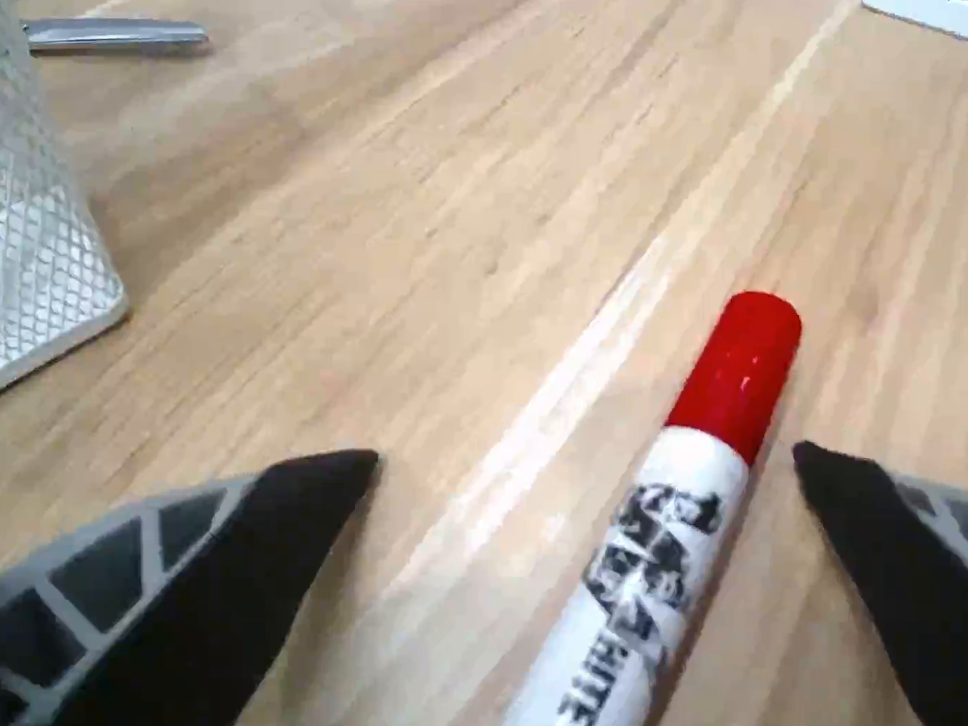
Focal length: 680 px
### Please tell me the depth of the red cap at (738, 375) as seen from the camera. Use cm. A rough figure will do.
12 centimetres

